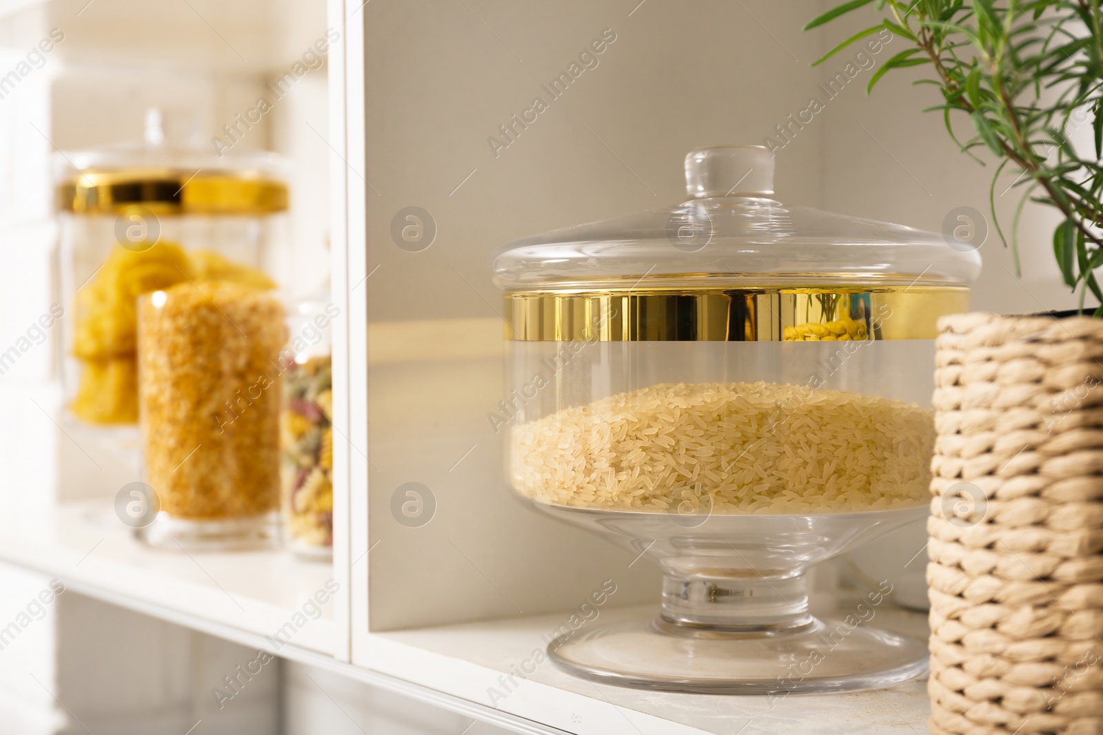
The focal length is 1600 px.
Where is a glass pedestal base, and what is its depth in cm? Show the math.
Pixel: (740, 658)
Edge pixels: (549, 655), (926, 661)
Size in the image = sqrt((926 - 549)^2 + (661 - 655)^2) = 377 px
True size ≈ 15.7 cm
Depth = focal length * true size / size in the image = 1600 * 15.7 / 377 = 66.6 cm
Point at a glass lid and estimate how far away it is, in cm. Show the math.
Pixel: (733, 242)
Edge pixels: (498, 251), (974, 248)
Size in the image = sqrt((974 - 498)^2 + (251 - 248)^2) = 476 px
True size ≈ 19.7 cm
Depth = focal length * true size / size in the image = 1600 * 19.7 / 476 = 66.2 cm
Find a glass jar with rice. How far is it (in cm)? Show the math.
Pixel: (728, 411)
Edge pixels: (724, 689), (728, 147)
Size in the image = sqrt((728 - 724)^2 + (689 - 147)^2) = 542 px
True size ≈ 22.1 cm
Depth = focal length * true size / size in the image = 1600 * 22.1 / 542 = 65.2 cm
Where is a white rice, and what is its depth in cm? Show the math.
Pixel: (728, 452)
Edge pixels: (513, 452), (933, 446)
Size in the image = sqrt((933 - 513)^2 + (452 - 446)^2) = 420 px
True size ≈ 16.7 cm
Depth = focal length * true size / size in the image = 1600 * 16.7 / 420 = 63.6 cm
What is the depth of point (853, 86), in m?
0.854
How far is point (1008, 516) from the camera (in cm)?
51.1
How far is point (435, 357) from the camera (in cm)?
75.4
